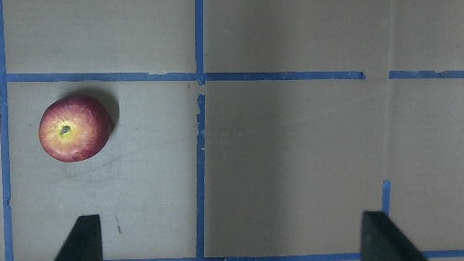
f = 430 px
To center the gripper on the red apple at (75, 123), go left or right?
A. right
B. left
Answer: B. left
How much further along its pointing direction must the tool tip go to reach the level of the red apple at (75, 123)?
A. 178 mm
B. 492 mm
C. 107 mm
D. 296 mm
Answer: D. 296 mm
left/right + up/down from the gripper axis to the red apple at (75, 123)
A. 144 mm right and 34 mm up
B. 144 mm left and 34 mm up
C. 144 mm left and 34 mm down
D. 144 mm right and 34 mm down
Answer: C. 144 mm left and 34 mm down
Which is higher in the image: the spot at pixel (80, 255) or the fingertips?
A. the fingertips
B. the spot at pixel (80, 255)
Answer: A. the fingertips
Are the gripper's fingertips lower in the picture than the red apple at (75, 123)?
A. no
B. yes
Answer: B. yes
